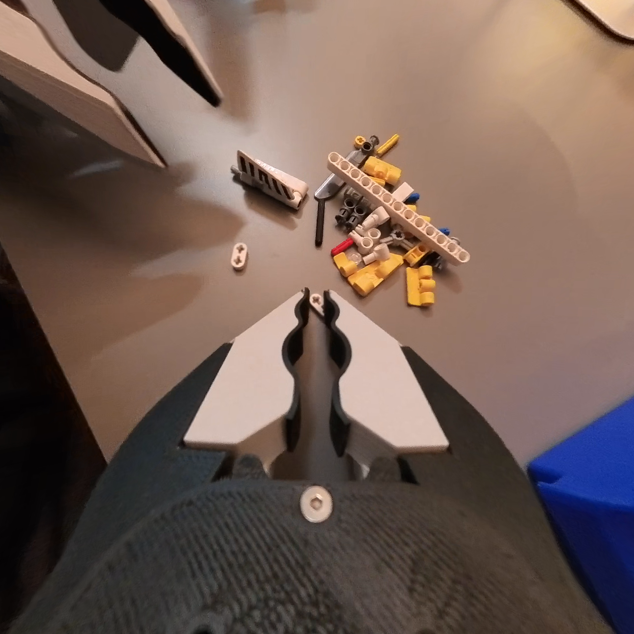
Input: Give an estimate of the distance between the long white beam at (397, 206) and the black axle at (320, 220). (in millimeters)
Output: approx. 47 millimeters
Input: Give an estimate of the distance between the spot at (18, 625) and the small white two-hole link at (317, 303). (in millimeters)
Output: approx. 136 millimeters
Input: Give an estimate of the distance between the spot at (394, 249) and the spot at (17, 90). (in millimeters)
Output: approx. 173 millimeters
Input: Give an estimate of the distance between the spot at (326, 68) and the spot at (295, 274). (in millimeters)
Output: approx. 172 millimeters
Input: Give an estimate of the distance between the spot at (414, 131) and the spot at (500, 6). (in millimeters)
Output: approx. 192 millimeters
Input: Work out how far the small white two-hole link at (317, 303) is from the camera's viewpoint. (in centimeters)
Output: approx. 15.8 centimeters
